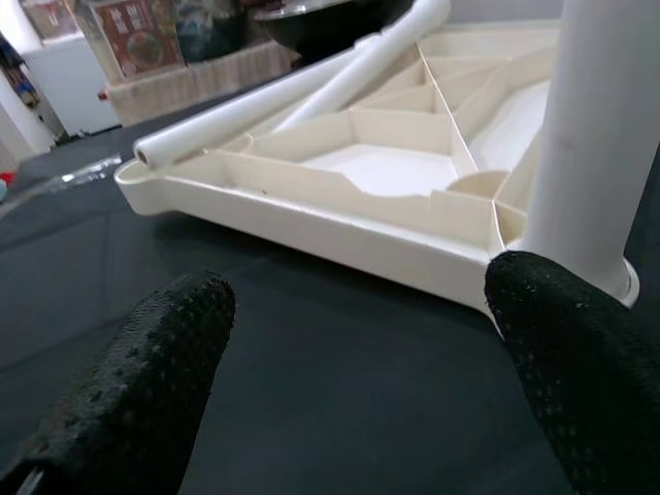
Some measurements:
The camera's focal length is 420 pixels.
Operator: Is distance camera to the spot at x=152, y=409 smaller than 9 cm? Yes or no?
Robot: Yes.
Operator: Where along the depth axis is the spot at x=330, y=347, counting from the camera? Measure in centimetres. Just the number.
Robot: 21.9
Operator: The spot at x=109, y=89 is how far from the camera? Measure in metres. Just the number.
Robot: 1.067
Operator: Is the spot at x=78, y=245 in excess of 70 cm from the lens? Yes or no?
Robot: No.
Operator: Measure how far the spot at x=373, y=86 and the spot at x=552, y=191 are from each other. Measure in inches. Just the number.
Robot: 14.6
